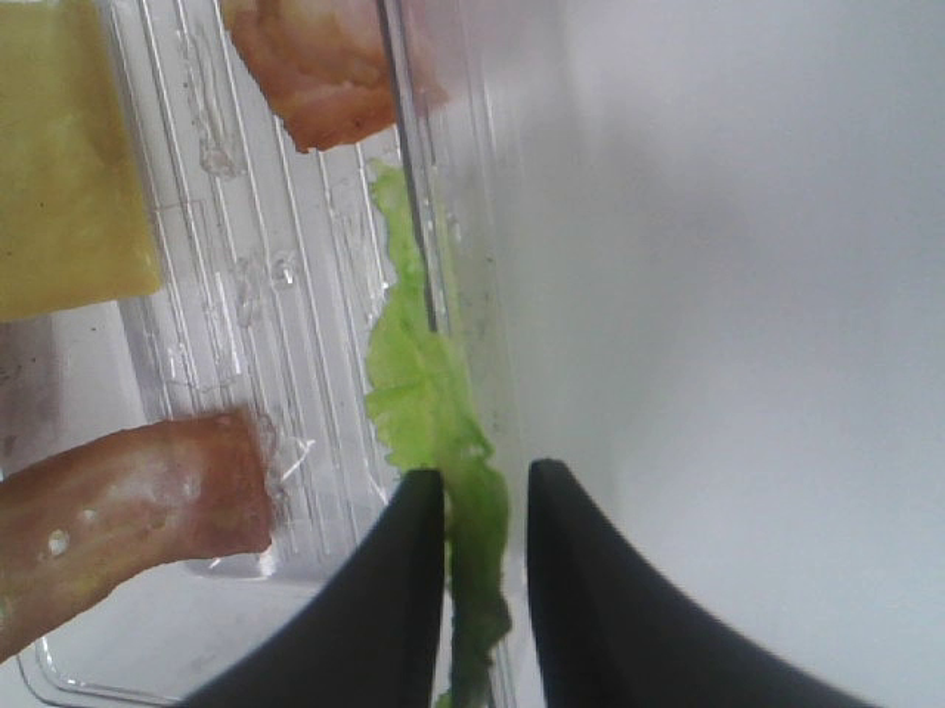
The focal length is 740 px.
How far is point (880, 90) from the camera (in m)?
0.138
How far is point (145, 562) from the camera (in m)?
0.214
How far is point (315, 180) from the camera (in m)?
0.184
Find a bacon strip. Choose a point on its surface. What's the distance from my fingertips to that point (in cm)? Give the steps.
Where the fingertips would meet: pixel (474, 519), depth ≈ 12.0 cm
Bacon strip: pixel (129, 502), depth ≈ 21.2 cm
Forward = object depth − fingertip depth = 21.2 − 12.0 = 9.2 cm
Right of the fingertips ≈ -9.8 cm
Down from the fingertips ≈ 1.9 cm
Straight-line distance = √(forward² + right² + down²) = √(9.2² + (-9.8)² + 1.9²) = 13.6 cm
